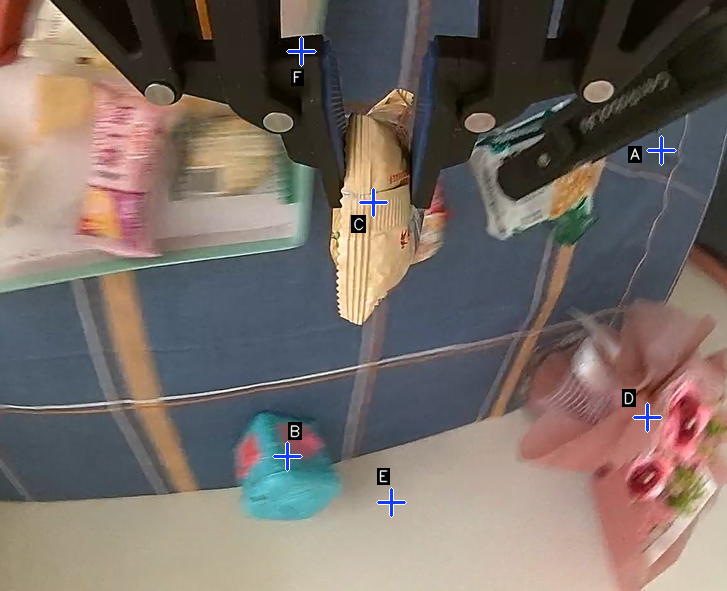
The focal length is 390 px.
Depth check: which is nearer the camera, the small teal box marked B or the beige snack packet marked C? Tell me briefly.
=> That would be the beige snack packet.
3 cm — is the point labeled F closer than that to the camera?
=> no
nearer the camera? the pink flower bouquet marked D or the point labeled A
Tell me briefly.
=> the pink flower bouquet marked D
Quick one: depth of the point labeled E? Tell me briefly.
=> Estimated at 42.1 cm.
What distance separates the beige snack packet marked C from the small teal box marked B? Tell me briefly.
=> My estimate is 28.4 cm.
